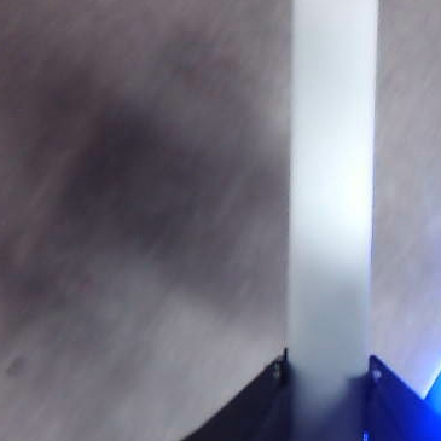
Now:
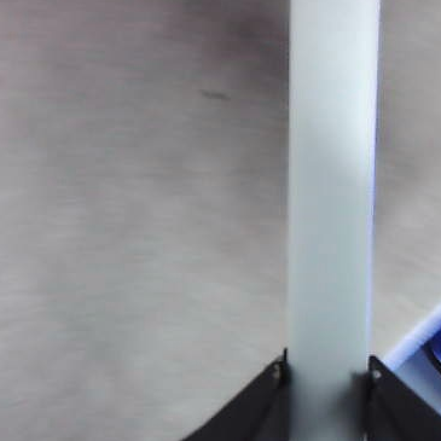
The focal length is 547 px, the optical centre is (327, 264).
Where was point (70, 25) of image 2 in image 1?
out of view
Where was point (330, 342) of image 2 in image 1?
moved
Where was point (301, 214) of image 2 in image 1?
moved
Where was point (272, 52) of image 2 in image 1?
[67, 300]
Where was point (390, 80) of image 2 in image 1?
[211, 301]
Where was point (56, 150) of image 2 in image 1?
out of view
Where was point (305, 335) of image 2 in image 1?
moved
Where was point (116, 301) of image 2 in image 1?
out of view
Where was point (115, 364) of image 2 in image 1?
out of view
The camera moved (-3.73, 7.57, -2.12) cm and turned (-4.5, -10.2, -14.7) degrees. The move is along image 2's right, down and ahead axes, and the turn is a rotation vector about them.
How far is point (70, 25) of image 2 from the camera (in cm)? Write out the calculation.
In image 1: out of view, so can't triangulate
Estimated depth ≈ 27.8 cm
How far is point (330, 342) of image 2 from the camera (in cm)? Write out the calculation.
In image 1: it moved, so can't triangulate
Estimated depth ≈ 11.4 cm
